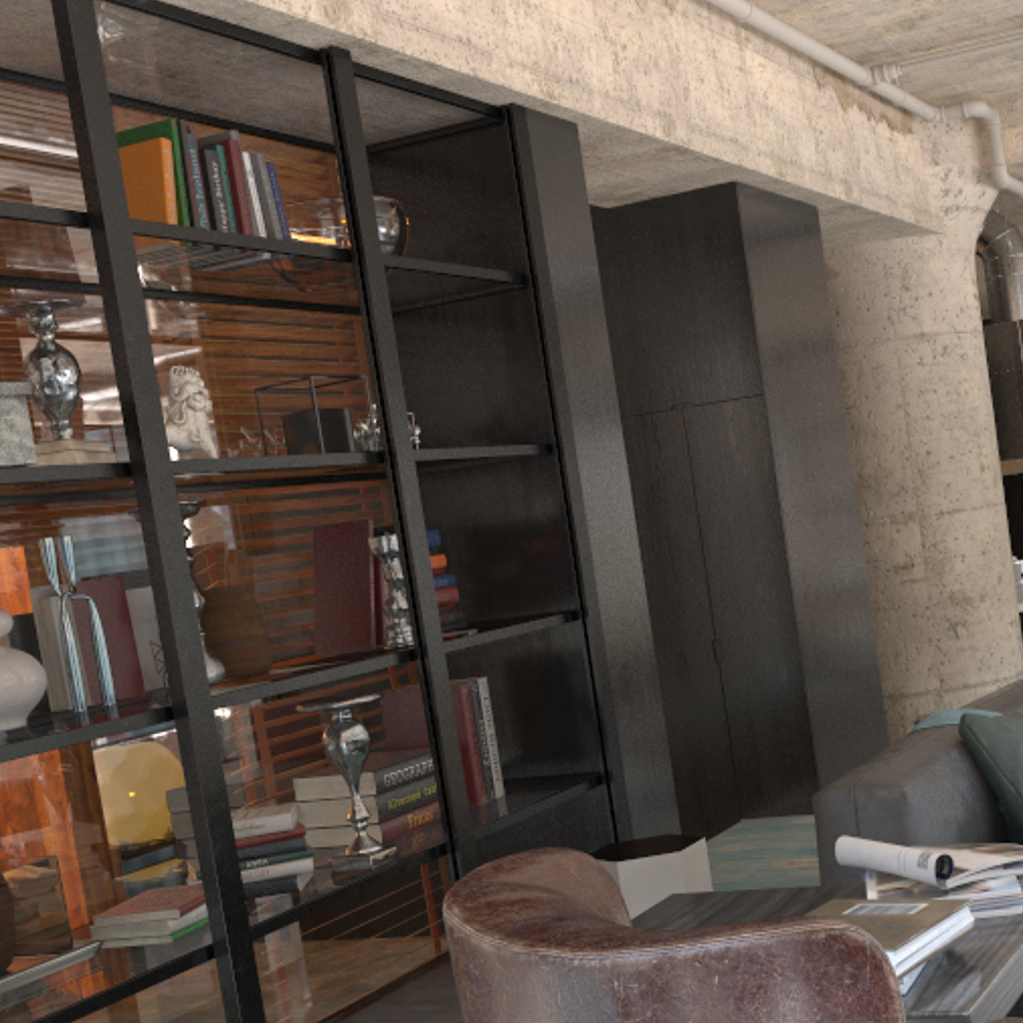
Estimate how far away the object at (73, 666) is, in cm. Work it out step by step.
Edges: (48, 536), (87, 722)
Physical size ~ 42.9 cm
Size in pixels = sqrt((87 - 48)**2 + (722 - 536)**2) = 190 px
Focal length ~ 1790 px
Distance from the camera = focal length * physical size / size in pixels = 1790 * 42.9 / 190 = 404.2 cm
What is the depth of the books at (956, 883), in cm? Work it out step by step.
Edges: (864, 883), (1012, 870)
Physical size ~ 25.7 cm
Size in pixels = sqrt((1012 - 864)**2 + (883 - 870)**2) = 149 px
Distance from the camera = focal length * physical size / size in pixels = 1790 * 25.7 / 149 = 308.7 cm
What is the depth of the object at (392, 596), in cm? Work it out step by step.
Edges: (386, 530), (401, 648)
Physical size ~ 31.9 cm
Size in pixels = sqrt((401 - 386)**2 + (648 - 530)**2) = 119 px
Distance from the camera = focal length * physical size / size in pixels = 1790 * 31.9 / 119 = 479.8 cm
